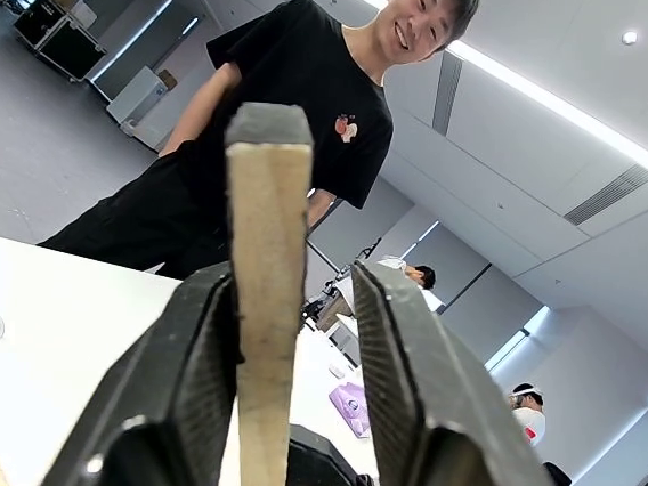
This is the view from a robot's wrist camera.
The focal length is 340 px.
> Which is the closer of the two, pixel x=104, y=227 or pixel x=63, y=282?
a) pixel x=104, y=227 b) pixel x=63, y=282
b
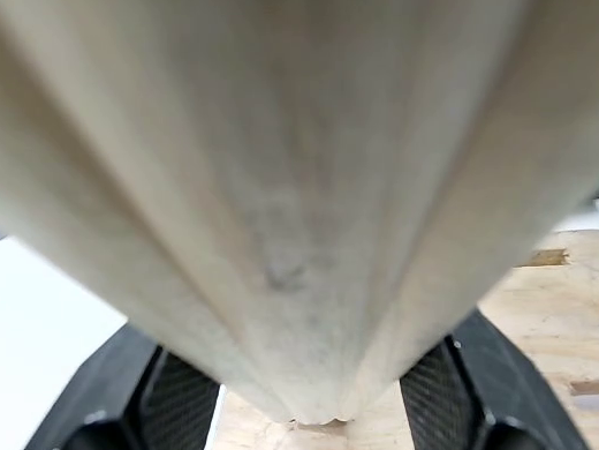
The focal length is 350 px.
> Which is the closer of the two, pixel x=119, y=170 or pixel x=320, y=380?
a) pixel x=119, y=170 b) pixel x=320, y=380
a
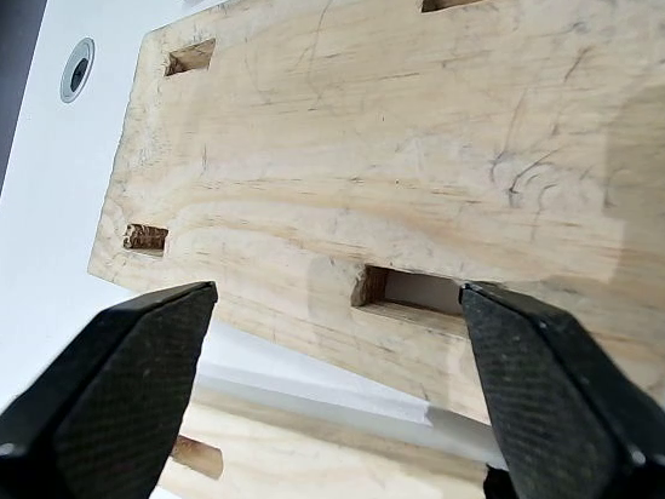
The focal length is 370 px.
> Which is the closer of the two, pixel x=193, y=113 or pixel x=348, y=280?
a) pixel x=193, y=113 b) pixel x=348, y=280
b
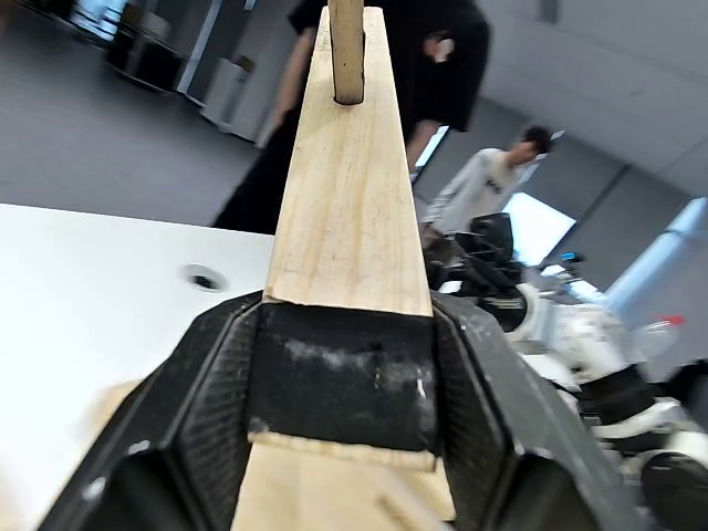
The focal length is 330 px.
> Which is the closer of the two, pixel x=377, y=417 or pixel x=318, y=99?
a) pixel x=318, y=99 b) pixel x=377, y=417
b
